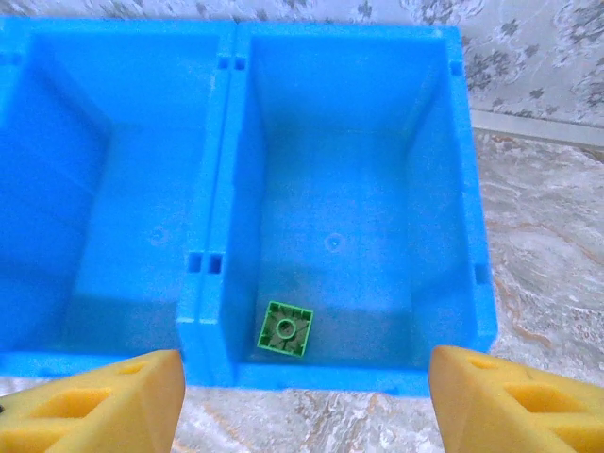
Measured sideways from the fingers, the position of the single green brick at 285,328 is 1.3 cm left.
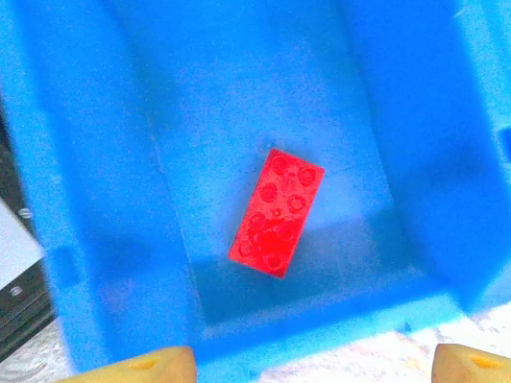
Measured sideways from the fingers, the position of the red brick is 1.9 cm left.
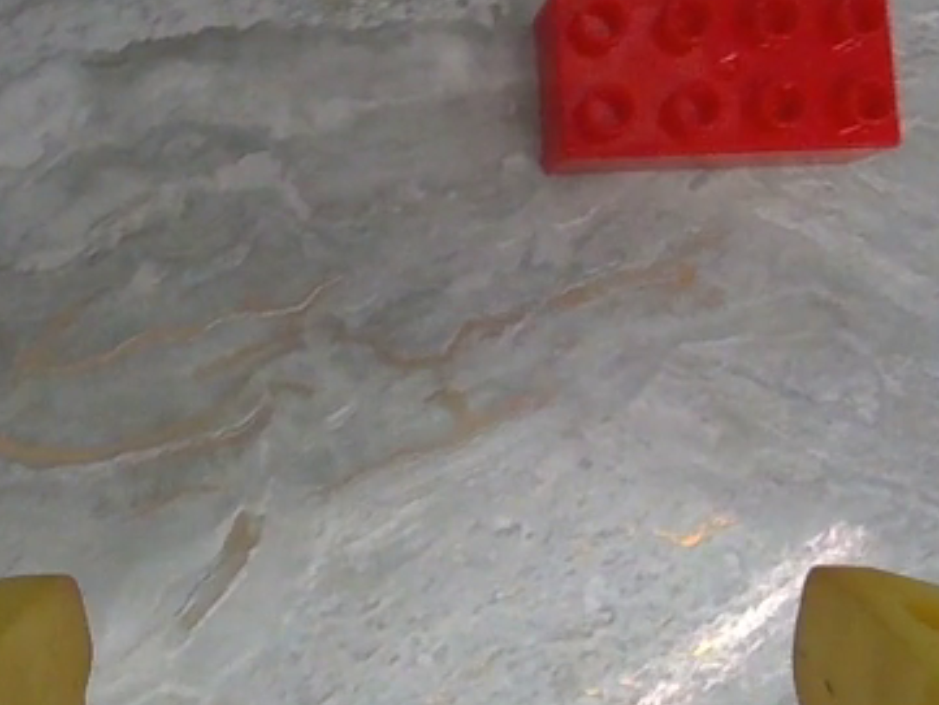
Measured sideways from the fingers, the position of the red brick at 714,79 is 5.0 cm right.
